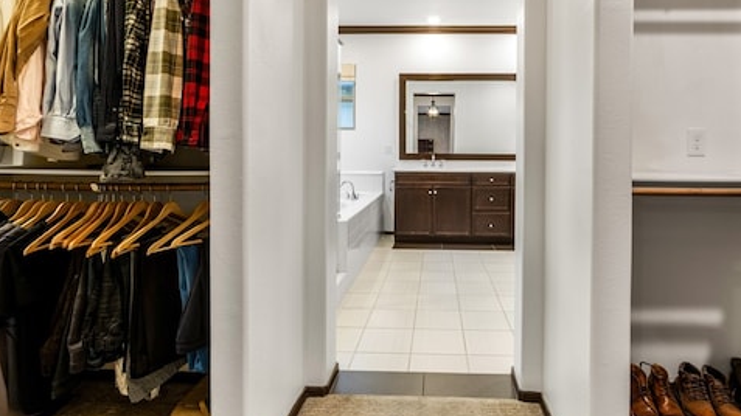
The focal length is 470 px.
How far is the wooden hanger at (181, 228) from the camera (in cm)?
173.4
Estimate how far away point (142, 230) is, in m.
1.75
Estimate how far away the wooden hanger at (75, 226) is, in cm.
176.5
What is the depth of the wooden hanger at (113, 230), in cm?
177.3
